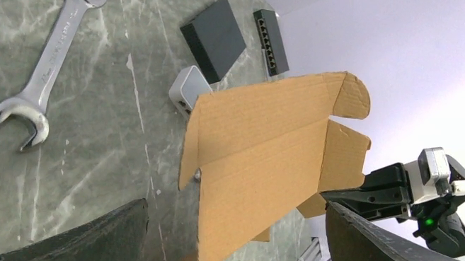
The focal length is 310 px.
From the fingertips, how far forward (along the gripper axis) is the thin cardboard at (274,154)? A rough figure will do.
4 inches or so.

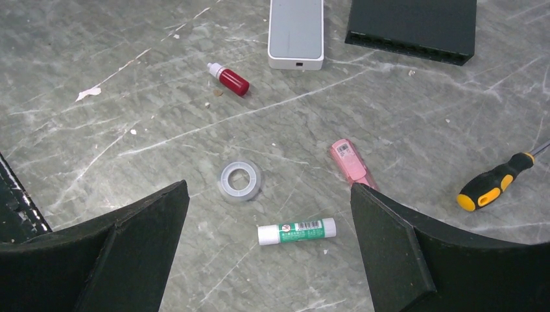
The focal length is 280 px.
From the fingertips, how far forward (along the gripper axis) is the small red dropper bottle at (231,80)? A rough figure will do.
8 inches or so.

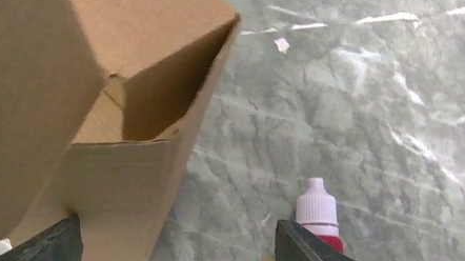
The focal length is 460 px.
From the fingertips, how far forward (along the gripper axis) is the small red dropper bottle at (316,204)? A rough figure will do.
1 inch or so.

